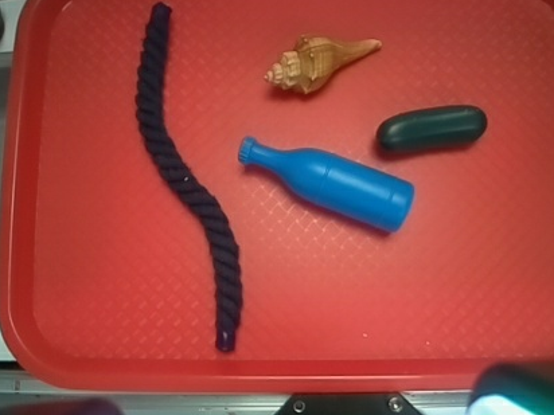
<question>Tell me the actual length of the dark teal capsule. [m] Digits only.</question>
<answer>0.07</answer>
<question>How far from the camera would you say the bright blue bottle is? [m] Digits only.</question>
<answer>0.27</answer>
<question>Is the dark teal capsule small enough across to fit a 0.05 m opening? Return a boolean.</question>
<answer>True</answer>
<question>the depth at the tan seashell? [m] Digits only.</question>
<answer>0.27</answer>
<question>Guess how far the dark teal capsule is from the lens. [m] Digits only.</question>
<answer>0.28</answer>
